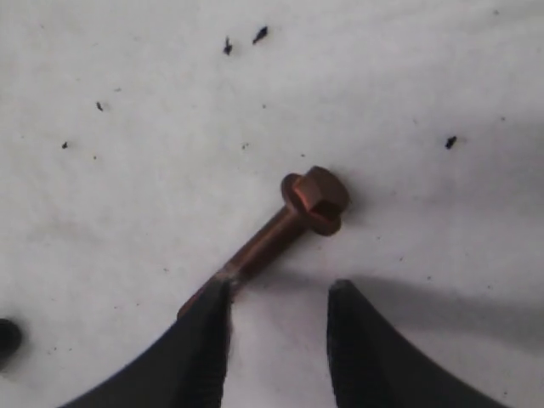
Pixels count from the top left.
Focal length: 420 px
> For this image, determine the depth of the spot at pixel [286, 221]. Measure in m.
0.121 m
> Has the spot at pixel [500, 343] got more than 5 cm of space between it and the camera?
yes
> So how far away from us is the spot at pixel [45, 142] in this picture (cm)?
15.1 cm
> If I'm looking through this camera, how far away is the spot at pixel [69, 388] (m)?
0.180 m
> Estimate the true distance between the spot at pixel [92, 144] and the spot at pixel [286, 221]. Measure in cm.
7.4 cm
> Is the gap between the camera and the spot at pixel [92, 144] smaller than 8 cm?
no
